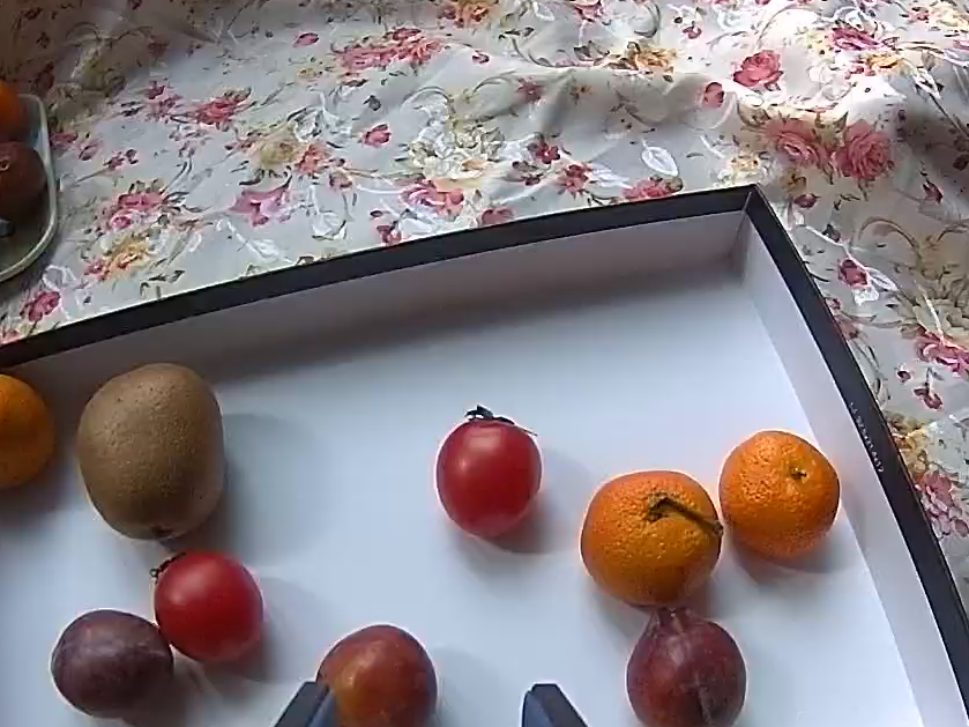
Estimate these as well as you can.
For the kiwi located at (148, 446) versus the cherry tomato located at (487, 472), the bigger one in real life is the kiwi.
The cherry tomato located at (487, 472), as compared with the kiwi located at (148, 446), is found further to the right in the image.
